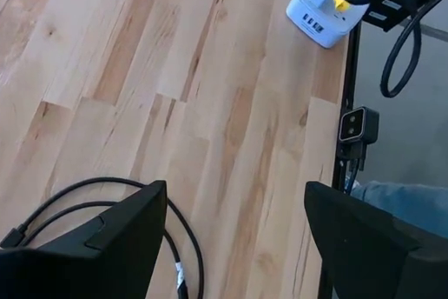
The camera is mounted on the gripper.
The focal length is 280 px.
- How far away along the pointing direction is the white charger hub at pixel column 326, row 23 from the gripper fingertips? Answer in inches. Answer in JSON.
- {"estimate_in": 14}
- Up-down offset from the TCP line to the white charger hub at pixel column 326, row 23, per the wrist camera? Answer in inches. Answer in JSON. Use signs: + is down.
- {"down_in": -3}
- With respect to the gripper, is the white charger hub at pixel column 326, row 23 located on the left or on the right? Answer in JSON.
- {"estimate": "right"}
